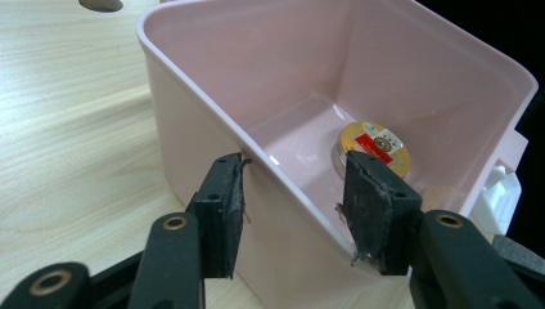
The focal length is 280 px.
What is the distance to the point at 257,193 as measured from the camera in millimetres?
105

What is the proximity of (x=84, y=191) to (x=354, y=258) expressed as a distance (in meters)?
0.196

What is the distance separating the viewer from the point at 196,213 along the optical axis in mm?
71

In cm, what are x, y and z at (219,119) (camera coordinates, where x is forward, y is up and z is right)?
(10.1, 1.3, -1.9)

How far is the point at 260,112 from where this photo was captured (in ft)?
0.938

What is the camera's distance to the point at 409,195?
7.2 centimetres

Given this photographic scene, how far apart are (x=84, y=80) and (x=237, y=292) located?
0.239 meters

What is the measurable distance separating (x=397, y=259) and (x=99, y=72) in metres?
0.309

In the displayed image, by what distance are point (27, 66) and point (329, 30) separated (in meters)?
0.288

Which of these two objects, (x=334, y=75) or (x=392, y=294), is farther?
(x=334, y=75)

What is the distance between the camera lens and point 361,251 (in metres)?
0.083

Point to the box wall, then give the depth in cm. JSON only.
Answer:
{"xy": [257, 165], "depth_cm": 9.6}

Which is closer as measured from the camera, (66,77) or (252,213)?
(252,213)

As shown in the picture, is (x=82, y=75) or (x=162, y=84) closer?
(x=162, y=84)

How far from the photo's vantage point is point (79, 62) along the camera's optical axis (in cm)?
27.8

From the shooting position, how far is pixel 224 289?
18.2 cm

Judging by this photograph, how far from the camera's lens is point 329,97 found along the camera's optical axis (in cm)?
32.3

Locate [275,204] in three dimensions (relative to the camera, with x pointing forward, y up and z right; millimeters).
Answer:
(97, -17, 1)

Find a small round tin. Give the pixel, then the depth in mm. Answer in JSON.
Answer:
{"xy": [374, 146], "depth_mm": 278}
